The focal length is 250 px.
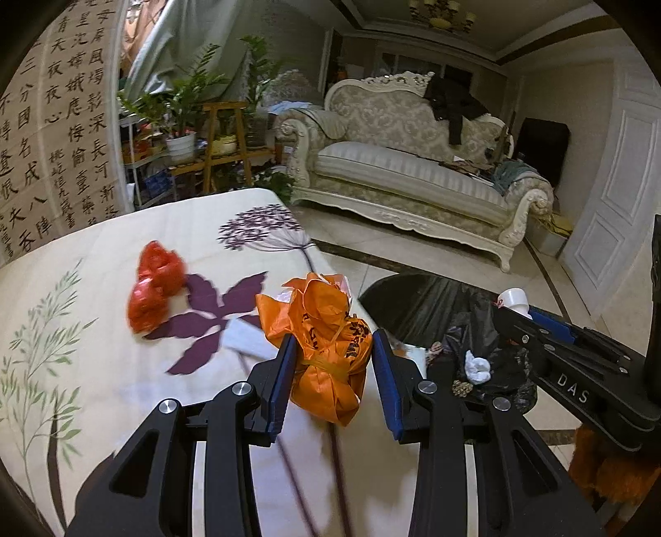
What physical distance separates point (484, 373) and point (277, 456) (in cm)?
31.8

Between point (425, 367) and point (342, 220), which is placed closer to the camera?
point (425, 367)

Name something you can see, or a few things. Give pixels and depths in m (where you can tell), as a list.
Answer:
- knotted orange bag (326, 343): 0.113 m
- white scrap (244, 343): 0.174 m
- red bag (154, 284): 0.176 m
- flowered tablecloth (103, 371)

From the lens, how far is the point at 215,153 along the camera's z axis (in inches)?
39.66

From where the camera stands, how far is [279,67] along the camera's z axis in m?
1.06

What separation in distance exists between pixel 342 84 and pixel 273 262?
221.7cm

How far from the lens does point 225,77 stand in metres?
0.91

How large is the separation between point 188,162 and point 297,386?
1220 millimetres

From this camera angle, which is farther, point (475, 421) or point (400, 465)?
point (400, 465)

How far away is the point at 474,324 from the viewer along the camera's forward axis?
367 mm

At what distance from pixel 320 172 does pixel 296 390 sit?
155.8cm

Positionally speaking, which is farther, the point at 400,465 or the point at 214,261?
the point at 214,261

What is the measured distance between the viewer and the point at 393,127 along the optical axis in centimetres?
171.0

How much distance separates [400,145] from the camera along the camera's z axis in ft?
5.75

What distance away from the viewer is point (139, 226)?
288 mm

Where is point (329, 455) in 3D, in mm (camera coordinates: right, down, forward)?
(-2, 107, 125)

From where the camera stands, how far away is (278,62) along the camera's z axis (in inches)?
41.15

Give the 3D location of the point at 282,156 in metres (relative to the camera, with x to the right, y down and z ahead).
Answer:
(-0.552, -1.307, 2.472)
